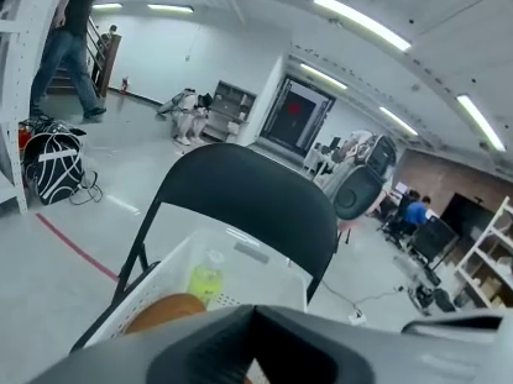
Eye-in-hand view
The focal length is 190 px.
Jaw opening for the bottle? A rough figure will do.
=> Approx. 2 inches.
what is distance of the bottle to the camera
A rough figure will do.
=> Approx. 13 inches.
